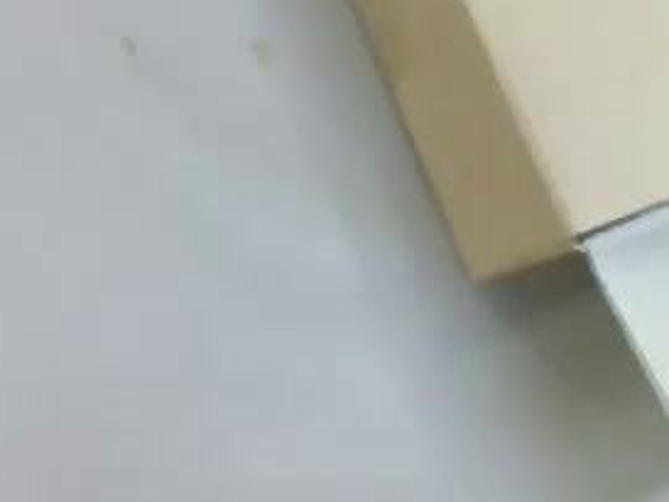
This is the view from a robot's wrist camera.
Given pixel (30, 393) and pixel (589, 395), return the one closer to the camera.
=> Pixel (30, 393)
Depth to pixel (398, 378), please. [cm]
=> Around 38.2 cm
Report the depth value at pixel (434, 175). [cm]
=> Around 38.4 cm
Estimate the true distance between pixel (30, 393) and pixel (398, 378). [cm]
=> Around 15.7 cm
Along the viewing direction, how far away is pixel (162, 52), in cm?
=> Around 38.0 cm
